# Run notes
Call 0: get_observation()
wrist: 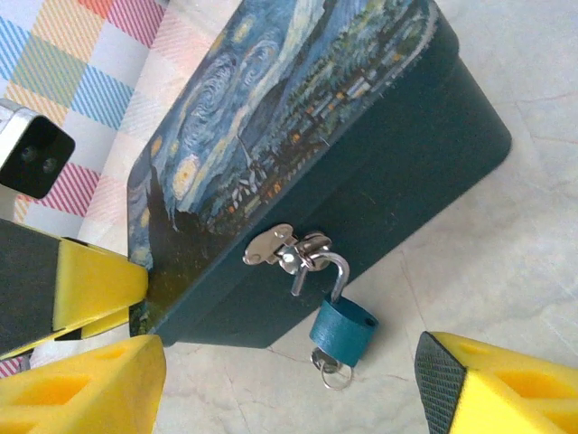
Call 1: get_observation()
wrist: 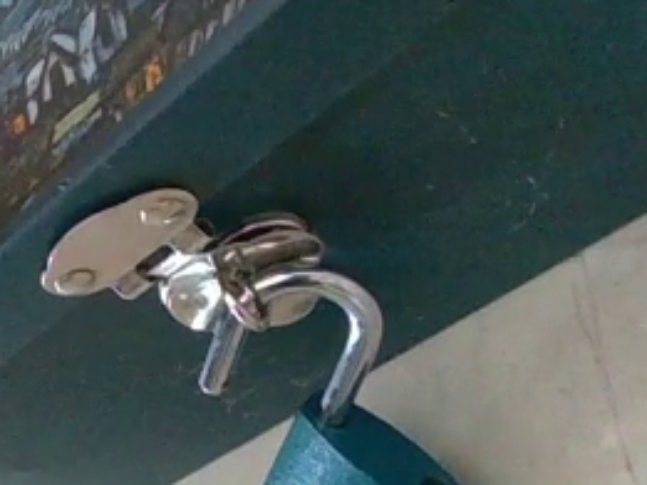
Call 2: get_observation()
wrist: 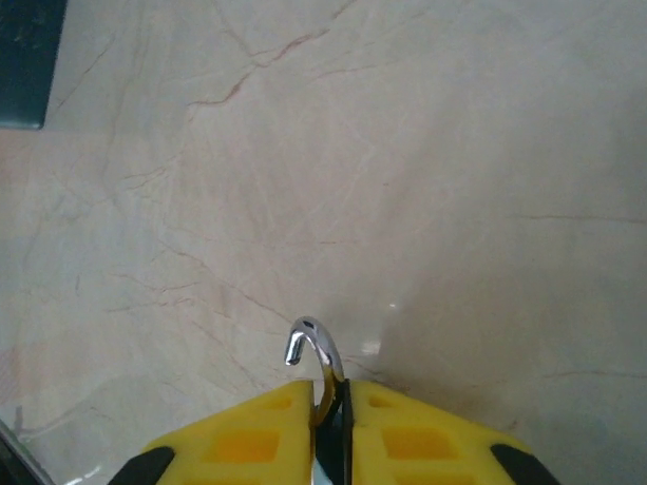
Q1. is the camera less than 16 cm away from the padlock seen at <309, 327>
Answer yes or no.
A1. Yes

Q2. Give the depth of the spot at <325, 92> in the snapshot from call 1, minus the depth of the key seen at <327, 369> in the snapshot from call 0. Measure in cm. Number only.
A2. -6.5

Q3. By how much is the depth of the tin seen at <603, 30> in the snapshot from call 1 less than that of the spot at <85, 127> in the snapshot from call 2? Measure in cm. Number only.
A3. 7.0

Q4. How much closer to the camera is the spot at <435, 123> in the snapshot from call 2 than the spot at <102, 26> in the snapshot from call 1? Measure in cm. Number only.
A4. 2.8

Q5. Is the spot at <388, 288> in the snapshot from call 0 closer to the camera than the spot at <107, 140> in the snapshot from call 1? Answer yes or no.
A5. No

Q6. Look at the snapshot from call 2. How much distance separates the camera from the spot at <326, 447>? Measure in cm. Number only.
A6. 8.6

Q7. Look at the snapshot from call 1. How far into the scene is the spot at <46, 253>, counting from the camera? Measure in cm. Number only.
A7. 11.0

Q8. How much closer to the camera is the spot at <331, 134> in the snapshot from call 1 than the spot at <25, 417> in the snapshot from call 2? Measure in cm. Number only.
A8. 23.1

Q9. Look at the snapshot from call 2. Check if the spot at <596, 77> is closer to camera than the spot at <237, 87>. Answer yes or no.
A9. Yes

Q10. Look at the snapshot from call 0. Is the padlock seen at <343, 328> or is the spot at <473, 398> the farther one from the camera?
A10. padlock seen at <343, 328>

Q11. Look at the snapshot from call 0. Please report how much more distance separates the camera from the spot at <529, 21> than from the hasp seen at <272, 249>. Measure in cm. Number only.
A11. 2.2

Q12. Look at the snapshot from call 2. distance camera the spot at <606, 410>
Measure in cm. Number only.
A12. 6.8

